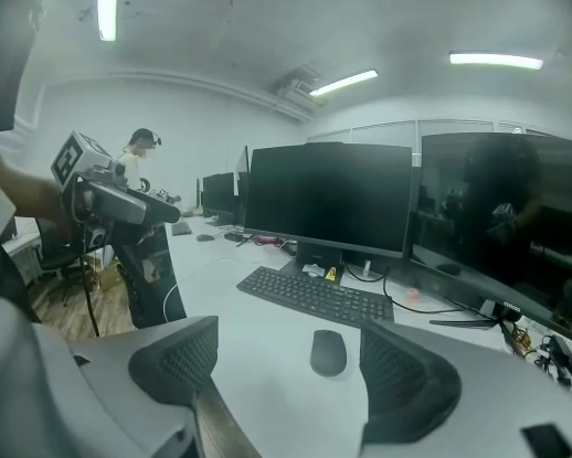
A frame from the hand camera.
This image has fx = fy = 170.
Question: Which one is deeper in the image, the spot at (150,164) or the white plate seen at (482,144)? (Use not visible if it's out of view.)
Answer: not visible

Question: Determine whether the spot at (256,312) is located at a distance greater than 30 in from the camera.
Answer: Nope

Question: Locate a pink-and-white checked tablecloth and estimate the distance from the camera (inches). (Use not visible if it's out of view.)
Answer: not visible

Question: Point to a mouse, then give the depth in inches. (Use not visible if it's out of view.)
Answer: (328,352), 9.6 in

